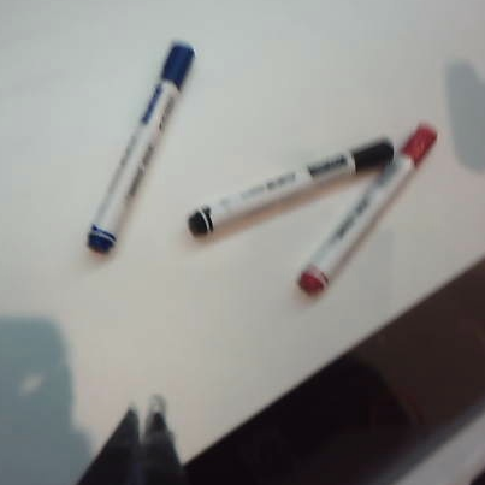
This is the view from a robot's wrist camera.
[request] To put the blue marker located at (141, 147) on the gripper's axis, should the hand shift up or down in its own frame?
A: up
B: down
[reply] B
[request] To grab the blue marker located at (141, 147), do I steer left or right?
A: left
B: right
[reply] A
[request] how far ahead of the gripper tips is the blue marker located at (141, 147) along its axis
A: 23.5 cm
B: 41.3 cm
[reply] A
